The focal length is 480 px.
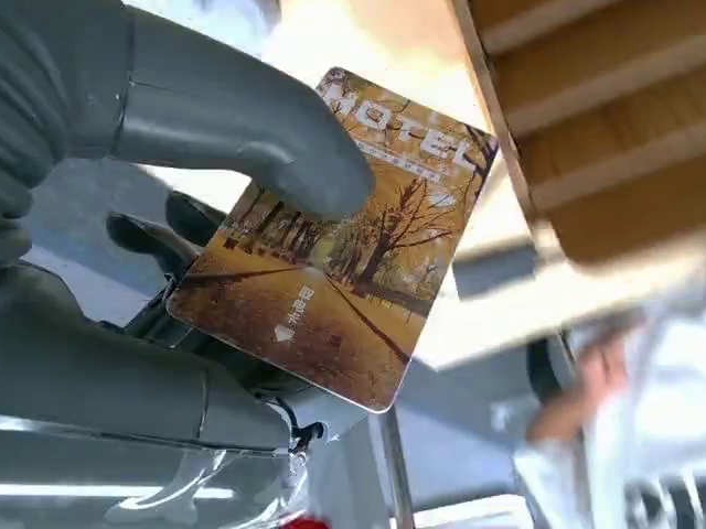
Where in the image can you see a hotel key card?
(332, 243)

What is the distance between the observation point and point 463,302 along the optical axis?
1.548ft

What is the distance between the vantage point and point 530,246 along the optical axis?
15.86 inches

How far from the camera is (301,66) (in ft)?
0.826

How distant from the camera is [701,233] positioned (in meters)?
0.164

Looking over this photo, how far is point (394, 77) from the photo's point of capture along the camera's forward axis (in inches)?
10.27

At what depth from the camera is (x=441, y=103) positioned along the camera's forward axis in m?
0.277
